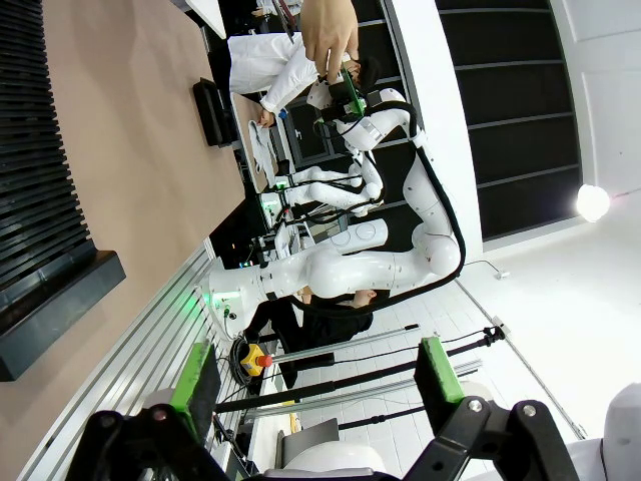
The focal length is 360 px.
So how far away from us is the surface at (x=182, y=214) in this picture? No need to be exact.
~0.6 m
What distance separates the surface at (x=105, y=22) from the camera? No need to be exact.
~0.4 m
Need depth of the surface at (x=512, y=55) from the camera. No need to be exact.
~4.4 m
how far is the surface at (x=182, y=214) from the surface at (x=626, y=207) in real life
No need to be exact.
~6.2 m
